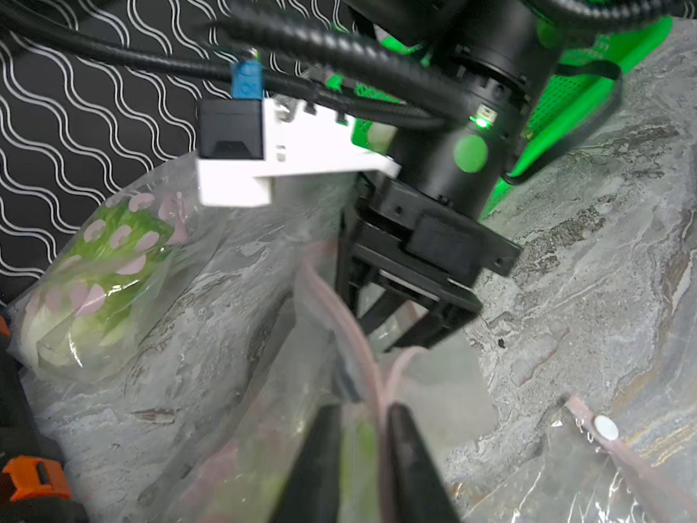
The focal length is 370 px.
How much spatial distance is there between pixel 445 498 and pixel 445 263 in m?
0.102

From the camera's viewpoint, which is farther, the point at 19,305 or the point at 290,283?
the point at 19,305

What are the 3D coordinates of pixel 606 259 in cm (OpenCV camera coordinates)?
(24.9, -0.3, 34.7)

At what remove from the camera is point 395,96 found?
129 millimetres

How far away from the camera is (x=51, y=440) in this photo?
0.381m

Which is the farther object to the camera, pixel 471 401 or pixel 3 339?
pixel 3 339

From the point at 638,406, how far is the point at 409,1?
1.045 feet

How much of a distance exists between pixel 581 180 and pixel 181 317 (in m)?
0.475

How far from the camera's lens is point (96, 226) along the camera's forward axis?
16.38 inches

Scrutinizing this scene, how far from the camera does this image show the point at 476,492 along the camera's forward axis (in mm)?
290

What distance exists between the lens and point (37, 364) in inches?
14.94

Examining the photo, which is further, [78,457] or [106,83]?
[106,83]

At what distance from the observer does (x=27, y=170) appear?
488 millimetres

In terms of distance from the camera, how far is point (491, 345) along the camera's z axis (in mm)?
337

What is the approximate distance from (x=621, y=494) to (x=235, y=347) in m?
0.341

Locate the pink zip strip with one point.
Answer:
(374,386)

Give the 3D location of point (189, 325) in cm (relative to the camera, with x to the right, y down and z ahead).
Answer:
(-17.7, 6.3, 43.3)

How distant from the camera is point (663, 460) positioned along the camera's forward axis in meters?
0.269
